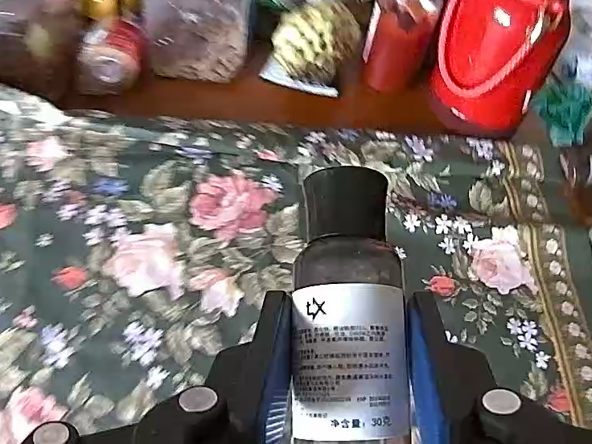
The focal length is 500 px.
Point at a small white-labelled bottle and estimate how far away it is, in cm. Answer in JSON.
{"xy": [352, 418], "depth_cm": 10.0}
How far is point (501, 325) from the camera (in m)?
0.33
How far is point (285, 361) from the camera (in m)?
0.10
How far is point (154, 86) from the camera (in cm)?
41.7
